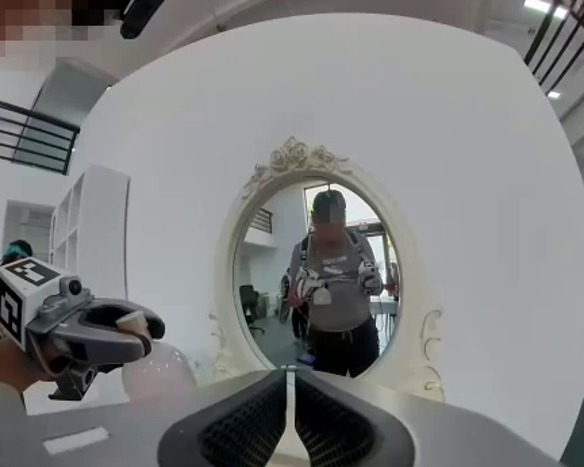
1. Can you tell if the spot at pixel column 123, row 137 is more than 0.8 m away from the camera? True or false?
true
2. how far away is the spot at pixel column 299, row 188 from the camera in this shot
58.0 cm
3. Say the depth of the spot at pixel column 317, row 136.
55.0 cm
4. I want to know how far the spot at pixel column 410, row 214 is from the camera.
43.8 cm
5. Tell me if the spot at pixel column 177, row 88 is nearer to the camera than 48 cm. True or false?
false
